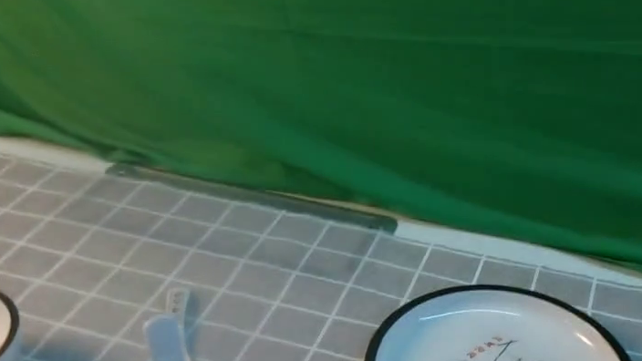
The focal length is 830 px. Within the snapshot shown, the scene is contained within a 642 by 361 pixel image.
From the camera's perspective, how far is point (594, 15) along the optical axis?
2.008 feet

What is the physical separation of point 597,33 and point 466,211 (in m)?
0.196

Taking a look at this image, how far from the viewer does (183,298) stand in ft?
2.172

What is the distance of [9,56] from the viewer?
0.863 m

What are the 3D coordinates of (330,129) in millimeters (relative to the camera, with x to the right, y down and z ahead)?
(9, -46, 754)

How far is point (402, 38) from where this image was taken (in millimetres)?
683

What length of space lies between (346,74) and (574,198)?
0.730 ft

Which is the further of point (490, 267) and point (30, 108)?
point (30, 108)

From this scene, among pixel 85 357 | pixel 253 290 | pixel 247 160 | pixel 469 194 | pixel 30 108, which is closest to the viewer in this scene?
pixel 85 357

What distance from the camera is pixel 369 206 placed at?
765mm

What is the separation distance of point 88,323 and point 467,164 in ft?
1.093

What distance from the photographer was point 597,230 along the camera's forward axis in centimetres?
69.4

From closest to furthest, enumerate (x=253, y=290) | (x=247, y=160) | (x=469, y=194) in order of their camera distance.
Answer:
(x=253, y=290) → (x=469, y=194) → (x=247, y=160)

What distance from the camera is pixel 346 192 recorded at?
2.518 feet

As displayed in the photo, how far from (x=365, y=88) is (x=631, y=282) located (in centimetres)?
27.9

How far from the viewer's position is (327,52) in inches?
28.25

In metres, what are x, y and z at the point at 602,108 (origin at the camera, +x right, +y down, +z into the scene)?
(0.224, -0.058, 0.644)

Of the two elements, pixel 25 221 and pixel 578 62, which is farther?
pixel 25 221

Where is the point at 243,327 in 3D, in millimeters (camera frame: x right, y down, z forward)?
(-59, 113, 638)

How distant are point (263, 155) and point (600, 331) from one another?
0.357 metres

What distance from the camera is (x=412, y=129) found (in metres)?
0.721

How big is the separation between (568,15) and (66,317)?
44.8 cm

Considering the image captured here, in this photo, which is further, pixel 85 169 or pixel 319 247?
pixel 85 169
